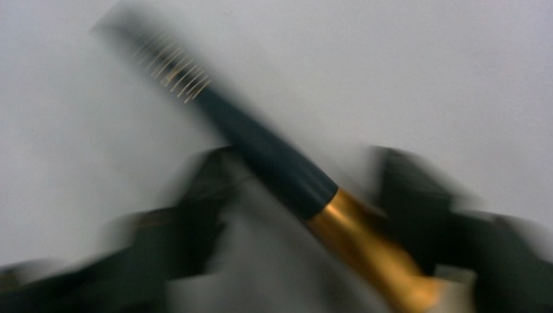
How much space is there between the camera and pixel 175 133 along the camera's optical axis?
0.352 ft

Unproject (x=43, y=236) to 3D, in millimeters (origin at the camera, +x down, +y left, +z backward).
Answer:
(31, 90, -109)

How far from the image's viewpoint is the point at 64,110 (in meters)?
0.107

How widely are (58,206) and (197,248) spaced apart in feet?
0.250

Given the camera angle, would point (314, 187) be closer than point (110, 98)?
Yes

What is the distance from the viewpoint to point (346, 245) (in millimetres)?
79

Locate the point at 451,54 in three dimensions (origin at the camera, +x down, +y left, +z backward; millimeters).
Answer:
(-38, -65, -105)

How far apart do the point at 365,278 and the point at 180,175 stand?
7.3 centimetres

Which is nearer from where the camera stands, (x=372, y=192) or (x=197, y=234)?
(x=197, y=234)

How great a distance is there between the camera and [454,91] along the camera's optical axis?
105 millimetres

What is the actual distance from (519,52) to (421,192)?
82 mm

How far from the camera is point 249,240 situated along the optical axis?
108mm

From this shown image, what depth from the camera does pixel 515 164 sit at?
10.6 centimetres

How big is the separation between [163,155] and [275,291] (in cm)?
6.7

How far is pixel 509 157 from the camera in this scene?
0.346 feet

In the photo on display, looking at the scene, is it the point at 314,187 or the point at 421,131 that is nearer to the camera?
the point at 314,187

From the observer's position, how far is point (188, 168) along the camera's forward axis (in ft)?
0.353

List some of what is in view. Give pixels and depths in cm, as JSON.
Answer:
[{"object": "little comb brush", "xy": [261, 157], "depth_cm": 9.0}]
